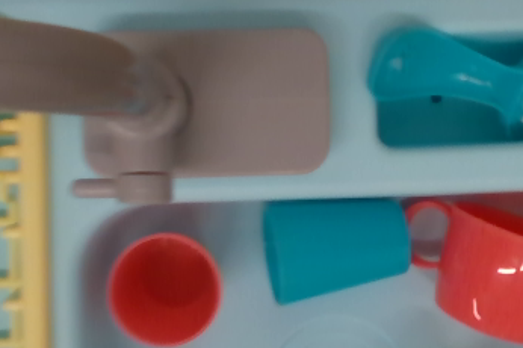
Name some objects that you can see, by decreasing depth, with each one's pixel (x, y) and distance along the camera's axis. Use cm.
- red cup: [165, 288]; 38.6 cm
- teal cup: [312, 247]; 35.1 cm

